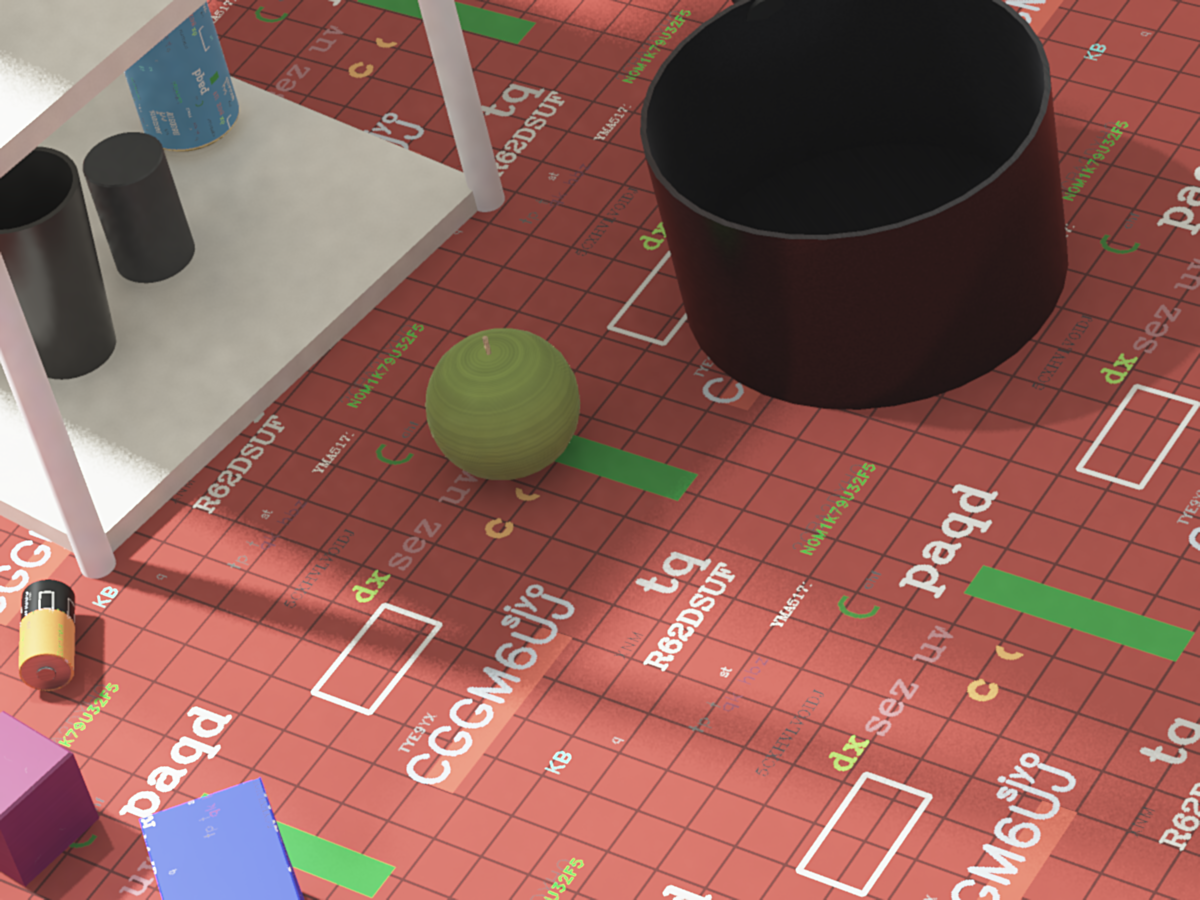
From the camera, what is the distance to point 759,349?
201.6cm

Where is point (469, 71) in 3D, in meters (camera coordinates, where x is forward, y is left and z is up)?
(2.117, 0.066, 0.192)

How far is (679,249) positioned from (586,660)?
0.710 feet

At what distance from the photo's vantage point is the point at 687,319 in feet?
6.829

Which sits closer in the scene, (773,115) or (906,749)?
(906,749)

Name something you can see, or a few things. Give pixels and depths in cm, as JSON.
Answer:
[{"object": "pot", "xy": [857, 160], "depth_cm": 214.7}, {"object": "cylinder", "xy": [139, 207], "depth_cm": 212.6}]

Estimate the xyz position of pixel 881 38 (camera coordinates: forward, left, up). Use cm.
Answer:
(210.3, -14.2, 20.8)

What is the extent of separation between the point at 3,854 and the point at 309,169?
47.4 centimetres

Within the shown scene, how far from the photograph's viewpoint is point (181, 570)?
202.6 cm

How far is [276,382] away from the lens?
6.882 ft

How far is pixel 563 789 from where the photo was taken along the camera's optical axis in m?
1.882

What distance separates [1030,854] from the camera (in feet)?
5.930

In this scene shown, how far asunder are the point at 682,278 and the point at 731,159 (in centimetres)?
10.9

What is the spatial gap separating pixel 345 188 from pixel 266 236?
0.166ft

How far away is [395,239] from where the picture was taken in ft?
7.061

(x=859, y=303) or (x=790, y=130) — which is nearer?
(x=859, y=303)

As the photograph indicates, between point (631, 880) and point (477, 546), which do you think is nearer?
point (631, 880)

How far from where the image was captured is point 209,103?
2.214 meters
